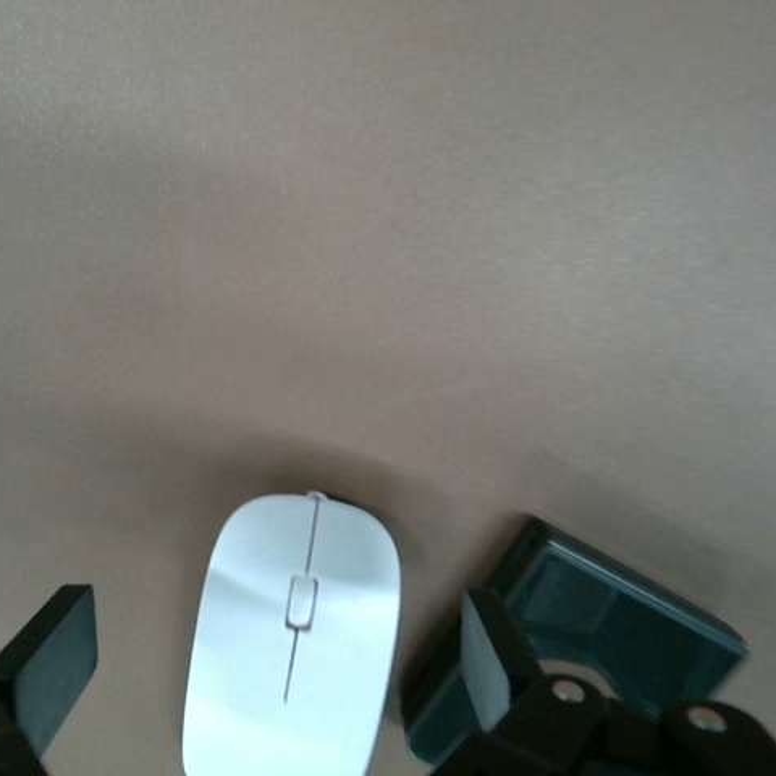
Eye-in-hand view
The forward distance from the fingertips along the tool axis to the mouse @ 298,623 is 0.006 m.
